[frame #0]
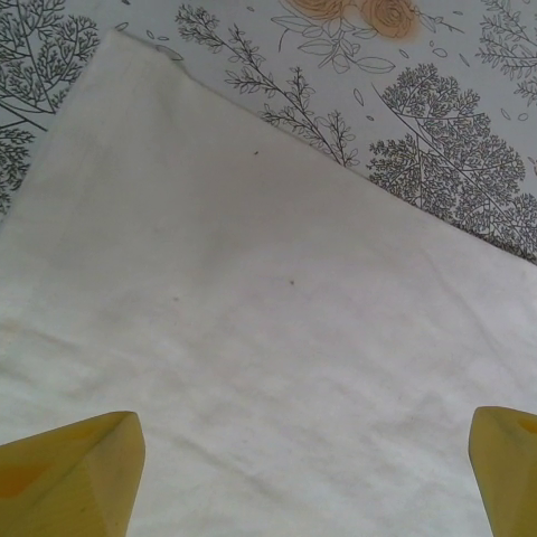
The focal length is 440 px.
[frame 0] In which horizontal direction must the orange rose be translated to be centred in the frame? Left.
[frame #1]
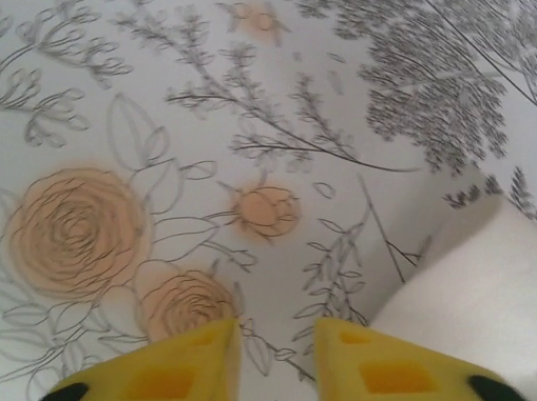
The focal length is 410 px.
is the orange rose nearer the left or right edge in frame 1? Left.
